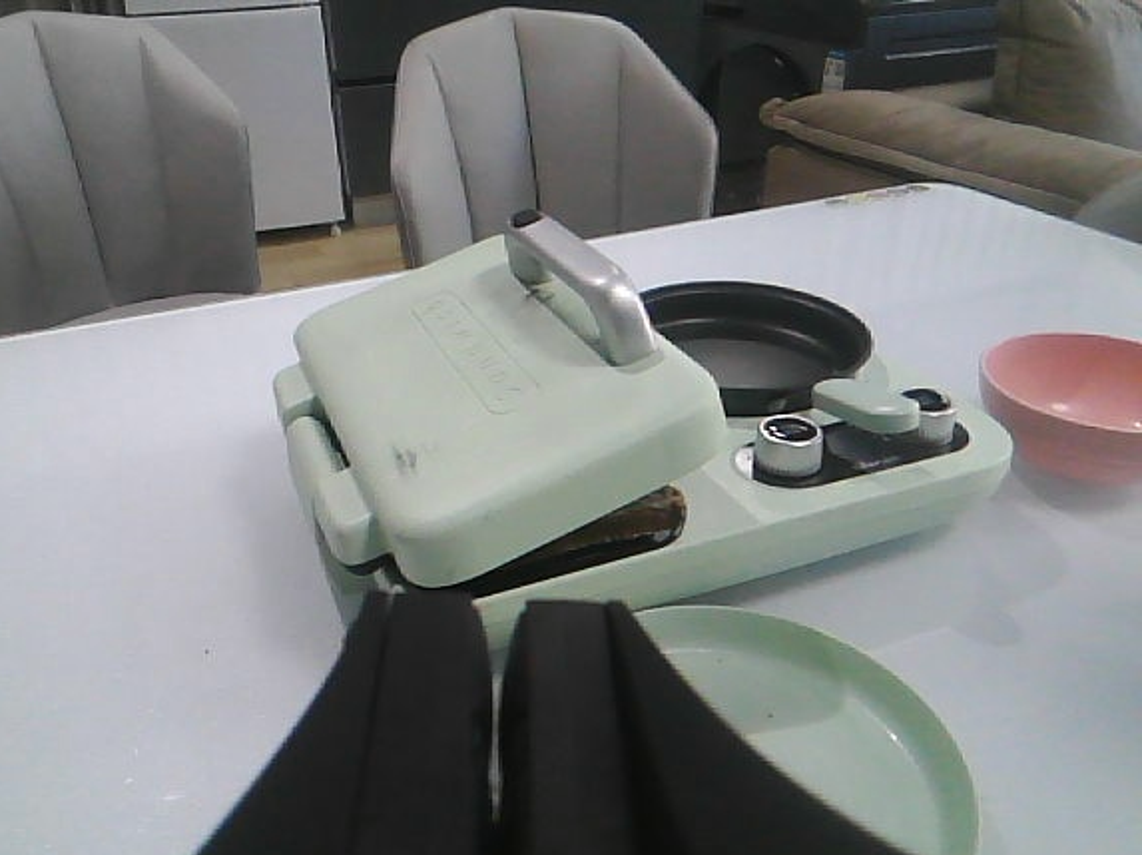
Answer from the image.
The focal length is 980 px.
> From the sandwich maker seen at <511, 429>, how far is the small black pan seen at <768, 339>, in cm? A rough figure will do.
around 28 cm
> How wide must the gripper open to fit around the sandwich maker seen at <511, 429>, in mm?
around 175 mm
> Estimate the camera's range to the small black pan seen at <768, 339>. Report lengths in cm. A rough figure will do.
around 65 cm
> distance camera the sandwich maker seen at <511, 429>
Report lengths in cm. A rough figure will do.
around 44 cm
